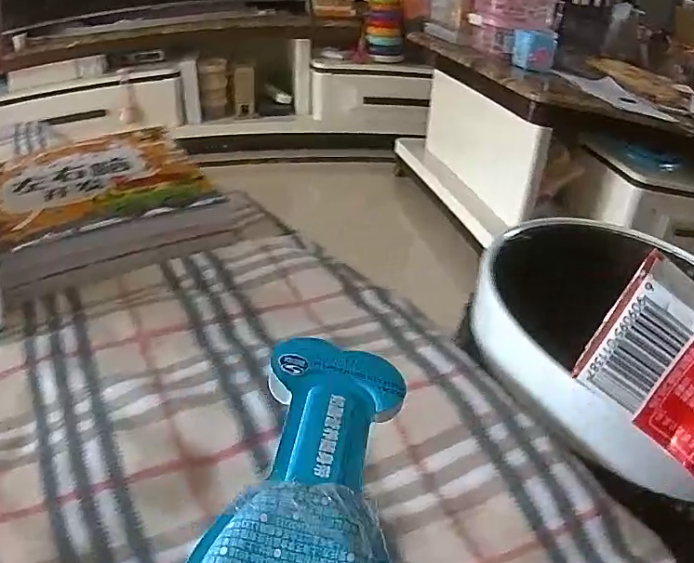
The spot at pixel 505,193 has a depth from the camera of 128.1 centimeters.
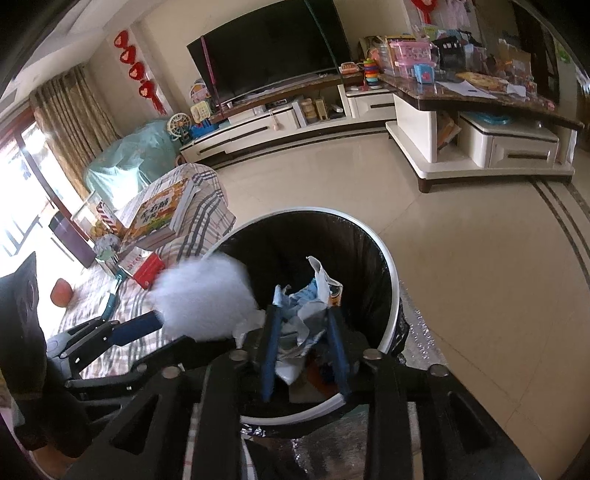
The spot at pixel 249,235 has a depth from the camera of 24.9 centimeters.
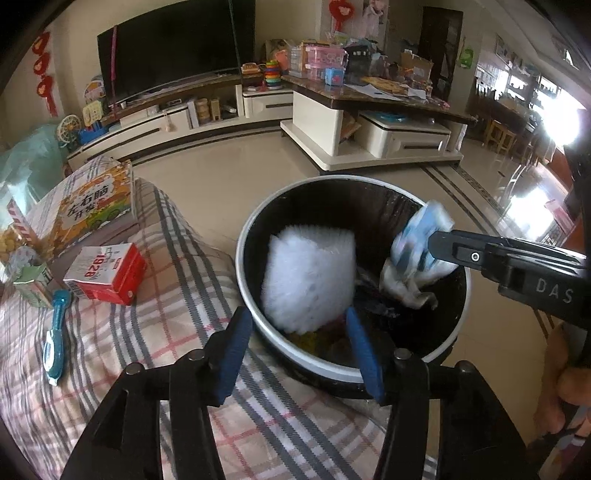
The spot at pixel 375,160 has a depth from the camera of 108.7 centimeters.
